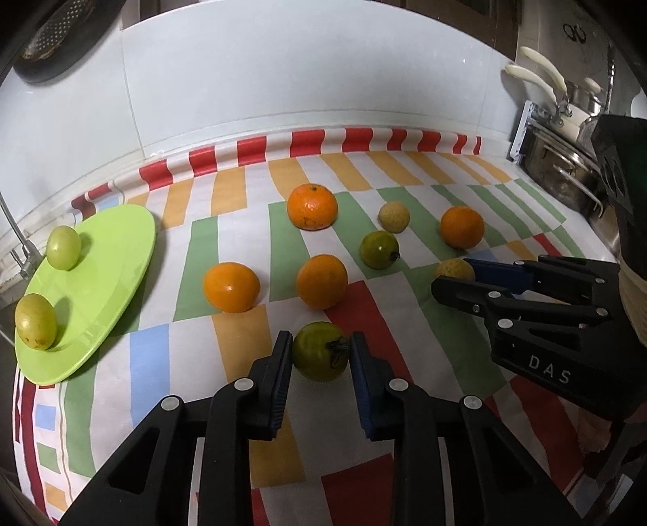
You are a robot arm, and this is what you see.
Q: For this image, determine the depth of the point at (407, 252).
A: 7.7 inches
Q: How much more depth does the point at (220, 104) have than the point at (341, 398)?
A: 4.9 inches
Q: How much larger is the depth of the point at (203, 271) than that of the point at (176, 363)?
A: 1.9 inches
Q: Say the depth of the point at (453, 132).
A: 13.6 inches
